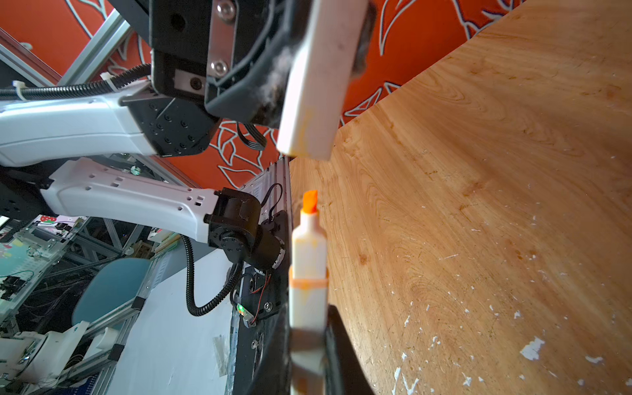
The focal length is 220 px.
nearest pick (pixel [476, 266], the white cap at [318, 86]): The white cap at [318, 86].
